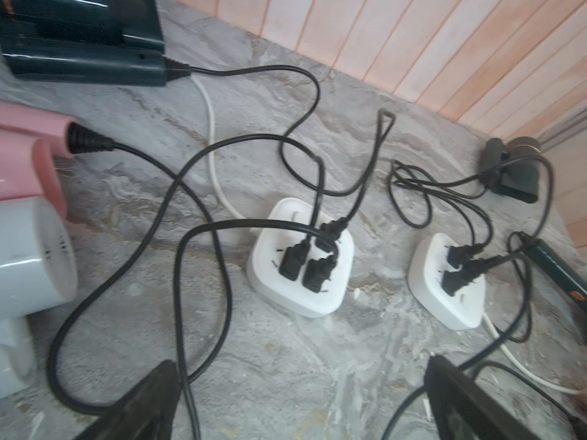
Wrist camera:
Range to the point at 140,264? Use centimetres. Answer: Approximately 21.4 cm.
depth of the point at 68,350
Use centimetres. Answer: Around 17.7 cm.
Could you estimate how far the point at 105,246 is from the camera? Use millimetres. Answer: The depth is 210 mm.
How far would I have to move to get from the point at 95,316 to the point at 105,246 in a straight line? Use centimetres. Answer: The distance is about 5.1 cm.
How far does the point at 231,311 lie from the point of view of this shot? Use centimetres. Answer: Approximately 21.8 cm.
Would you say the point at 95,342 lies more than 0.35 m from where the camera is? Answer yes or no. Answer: no
